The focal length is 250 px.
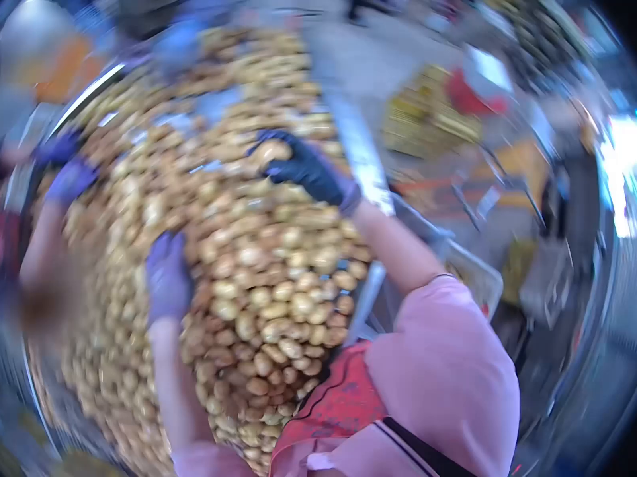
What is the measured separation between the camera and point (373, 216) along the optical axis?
1.102ft

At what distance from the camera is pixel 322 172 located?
30.9 cm

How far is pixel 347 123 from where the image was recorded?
48.4cm

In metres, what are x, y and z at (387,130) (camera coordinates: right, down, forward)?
(0.425, -0.648, 1.339)

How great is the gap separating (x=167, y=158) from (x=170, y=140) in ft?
0.14

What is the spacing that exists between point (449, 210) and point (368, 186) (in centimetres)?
105.0

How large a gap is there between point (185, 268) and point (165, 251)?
0.152 feet

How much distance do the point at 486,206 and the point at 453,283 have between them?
26.74 inches

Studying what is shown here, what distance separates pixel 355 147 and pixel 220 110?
314mm

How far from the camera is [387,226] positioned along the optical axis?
0.34m

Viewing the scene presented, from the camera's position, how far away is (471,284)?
1.10 metres

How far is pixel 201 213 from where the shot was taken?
440 millimetres

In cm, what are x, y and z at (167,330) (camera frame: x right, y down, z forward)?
(-21.3, 13.3, 28.5)

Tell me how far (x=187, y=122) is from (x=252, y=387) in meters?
0.58

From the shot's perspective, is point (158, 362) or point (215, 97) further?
point (215, 97)

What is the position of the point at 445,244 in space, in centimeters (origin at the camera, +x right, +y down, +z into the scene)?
(44.5, 2.0, 78.4)

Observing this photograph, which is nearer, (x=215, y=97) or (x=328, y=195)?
(x=328, y=195)

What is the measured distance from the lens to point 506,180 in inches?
30.00

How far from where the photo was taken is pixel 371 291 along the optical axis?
502 mm

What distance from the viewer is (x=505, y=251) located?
165.9 cm
